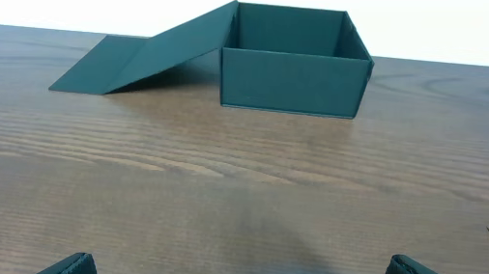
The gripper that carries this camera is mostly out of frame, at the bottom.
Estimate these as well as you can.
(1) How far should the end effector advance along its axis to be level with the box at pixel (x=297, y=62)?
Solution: 0.317 metres.
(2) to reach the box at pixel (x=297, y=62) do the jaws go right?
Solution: Yes.
